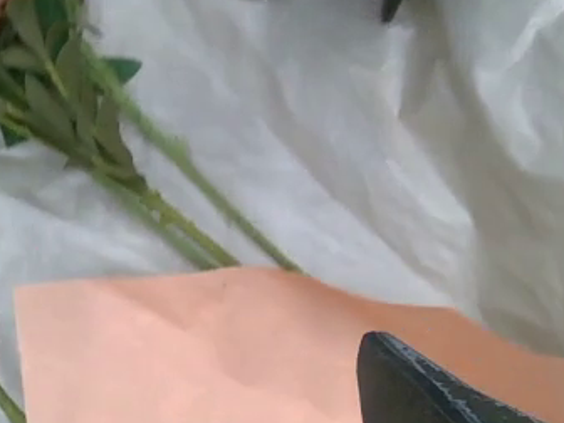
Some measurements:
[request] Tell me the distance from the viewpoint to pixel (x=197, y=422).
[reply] Estimated at 34.4 centimetres.
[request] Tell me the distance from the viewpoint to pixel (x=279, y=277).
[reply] Estimated at 36.7 centimetres.
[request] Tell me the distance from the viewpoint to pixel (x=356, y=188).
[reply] Estimated at 39.4 centimetres.
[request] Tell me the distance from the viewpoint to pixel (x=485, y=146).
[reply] Estimated at 41.4 centimetres.
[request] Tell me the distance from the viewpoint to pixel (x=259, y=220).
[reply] Estimated at 38.0 centimetres.
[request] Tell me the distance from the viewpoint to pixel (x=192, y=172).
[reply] Estimated at 37.8 centimetres.
